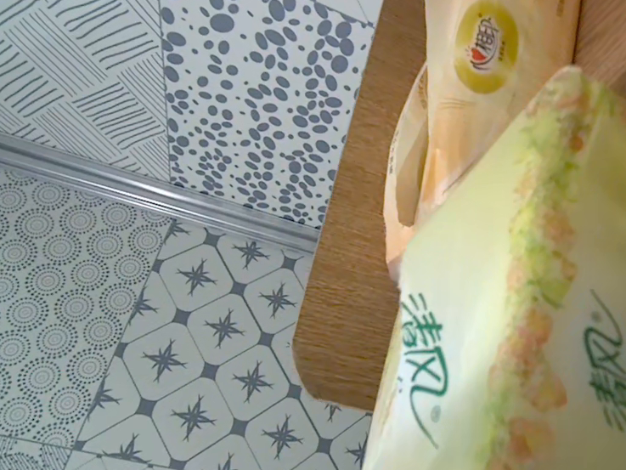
Between the surface at <277, 51> and the surface at <143, 116>, the one more in the foreground is the surface at <277, 51>.
The camera sees the surface at <298, 94> at a depth of 0.690 meters.
The surface at <42, 33> is at a depth of 0.729 meters.
The surface at <328, 442> lies at roughly 0.801 meters from the camera.
